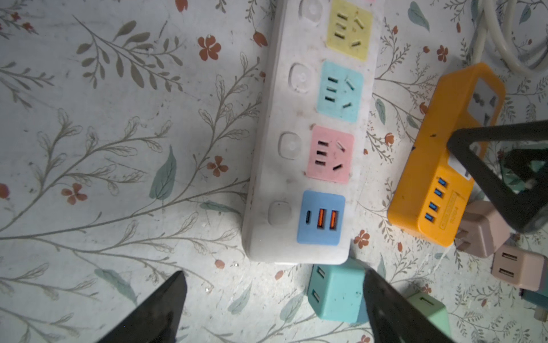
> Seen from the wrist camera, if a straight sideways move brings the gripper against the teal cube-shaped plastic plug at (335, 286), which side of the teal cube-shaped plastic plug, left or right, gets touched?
Left
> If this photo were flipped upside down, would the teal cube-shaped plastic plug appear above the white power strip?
Yes
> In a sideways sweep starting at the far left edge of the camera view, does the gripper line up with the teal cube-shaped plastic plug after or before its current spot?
After
